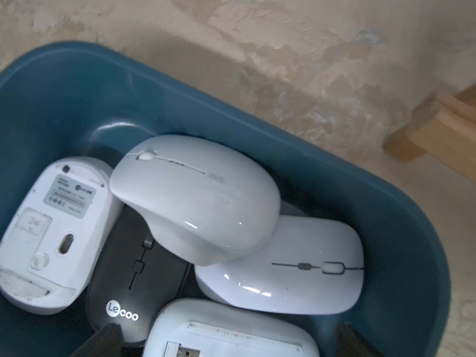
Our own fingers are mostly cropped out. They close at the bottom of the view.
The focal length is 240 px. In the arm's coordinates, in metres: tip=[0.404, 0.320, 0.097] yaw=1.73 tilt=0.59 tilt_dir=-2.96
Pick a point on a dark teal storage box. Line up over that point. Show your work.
Dark teal storage box: pixel (73, 100)
Where the gripper would land: (230, 302)
Offset right in the picture ≈ -0.105 m
Offset up in the picture ≈ 0.122 m
Picture right, in the arm's axes = (cos(yaw), sin(yaw)) = (cos(1.73), sin(1.73)) = (-0.159, 0.987)
Picture up, in the arm's axes = (-sin(yaw), cos(yaw)) = (-0.987, -0.159)
Move = offset right × picture right + offset up × picture up = -0.105 × (-0.159, 0.987) + 0.122 × (-0.987, -0.159) = (-0.104, -0.123) m
New position = tip + move = (0.404, 0.320) + (-0.104, -0.123) = (0.300, 0.197) m
Length of the move = √((-0.104)² + (-0.123)²) = 0.161 m
Lined up already (within 0.02 m)? 0.161 ≥ 0.02, so no
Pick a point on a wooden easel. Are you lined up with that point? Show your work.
Wooden easel: pixel (464, 128)
Where the gripper would land: (230, 302)
Offset right in the picture ≈ 0.117 m
Offset up in the picture ≈ 0.088 m
Picture right, in the arm's axes = (cos(yaw), sin(yaw)) = (cos(1.73), sin(1.73)) = (-0.159, 0.987)
Picture up, in the arm's axes = (-sin(yaw), cos(yaw)) = (-0.987, -0.159)
Move = offset right × picture right + offset up × picture up = 0.117 × (-0.159, 0.987) + 0.088 × (-0.987, -0.159) = (-0.105, 0.101) m
New position = tip + move = (0.404, 0.320) + (-0.105, 0.101) = (0.299, 0.421) m
Length of the move = √((-0.105)² + 0.101²) = 0.146 m
Lined up (within 0.02 m)? 0.146 ≥ 0.02, so no
